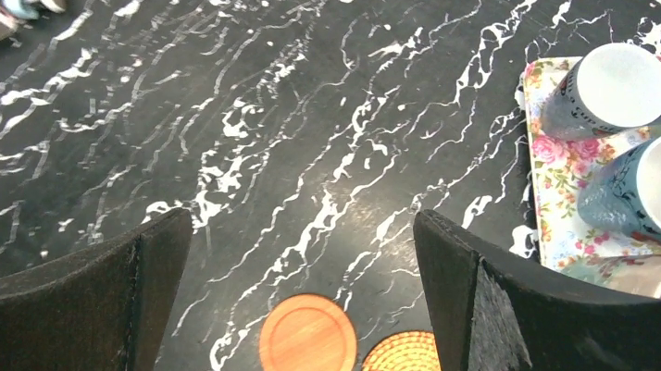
Q: To line up the gripper with the cups at (617,86), which way, right or left, should the cups at (617,86) be moved in the camera's view?
Options: left | right
A: left
Q: From which side should air be blown at the cups at (617,86) to move it away from the photo's middle, right or left?
Options: left | right
A: left
Q: Is the tray at (557,161)'s pixel x-coordinate less than half the image width?
Options: no | yes
A: no
Q: Which side of the photo is the tray at (557,161) not on, right or left?
Options: left | right
A: left
